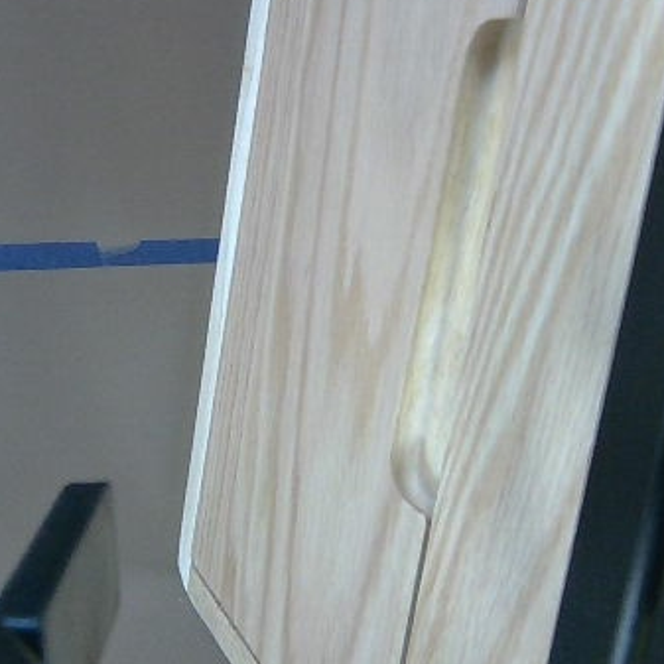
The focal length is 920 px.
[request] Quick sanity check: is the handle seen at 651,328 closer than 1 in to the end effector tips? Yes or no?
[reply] No.
